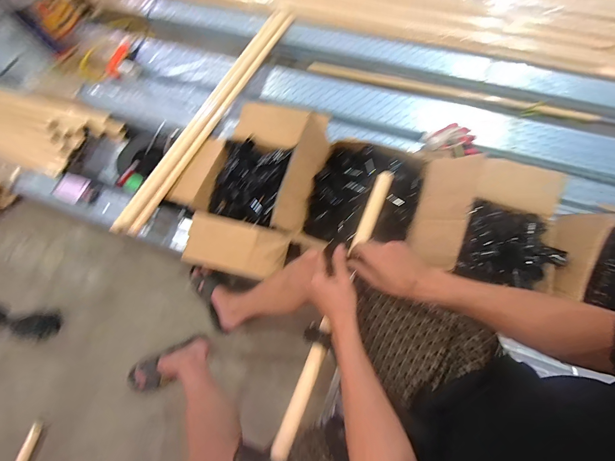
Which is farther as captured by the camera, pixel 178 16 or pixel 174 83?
pixel 178 16

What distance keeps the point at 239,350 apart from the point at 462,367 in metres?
0.690

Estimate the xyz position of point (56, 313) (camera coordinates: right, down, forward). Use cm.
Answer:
(-84.0, 27.6, 93.9)

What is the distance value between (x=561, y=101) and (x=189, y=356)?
1632 millimetres

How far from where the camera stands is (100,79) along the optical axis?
1.235 m

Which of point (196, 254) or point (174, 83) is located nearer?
point (196, 254)

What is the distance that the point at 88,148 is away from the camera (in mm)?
1105

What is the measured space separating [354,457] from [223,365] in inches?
24.82

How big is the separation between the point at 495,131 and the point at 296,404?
1.170 m

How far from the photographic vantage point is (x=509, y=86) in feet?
3.789

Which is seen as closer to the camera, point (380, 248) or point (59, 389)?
point (380, 248)

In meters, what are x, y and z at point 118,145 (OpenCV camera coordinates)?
(-0.760, -0.341, 1.128)

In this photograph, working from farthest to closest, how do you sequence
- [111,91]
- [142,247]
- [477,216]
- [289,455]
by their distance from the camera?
[111,91]
[142,247]
[477,216]
[289,455]

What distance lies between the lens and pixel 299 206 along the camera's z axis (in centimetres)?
75.5

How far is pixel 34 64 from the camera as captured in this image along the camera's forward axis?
53.09 inches

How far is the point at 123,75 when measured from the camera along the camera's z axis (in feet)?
4.016

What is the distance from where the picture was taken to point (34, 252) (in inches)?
40.84

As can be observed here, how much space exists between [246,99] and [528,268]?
1140 mm

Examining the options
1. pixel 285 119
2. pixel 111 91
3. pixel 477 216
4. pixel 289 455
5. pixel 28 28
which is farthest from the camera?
pixel 28 28

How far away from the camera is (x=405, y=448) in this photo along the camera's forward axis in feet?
1.143

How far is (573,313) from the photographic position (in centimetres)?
35.1

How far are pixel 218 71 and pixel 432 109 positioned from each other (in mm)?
902

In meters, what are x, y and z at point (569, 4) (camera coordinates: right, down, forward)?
(1.133, -0.977, 1.212)
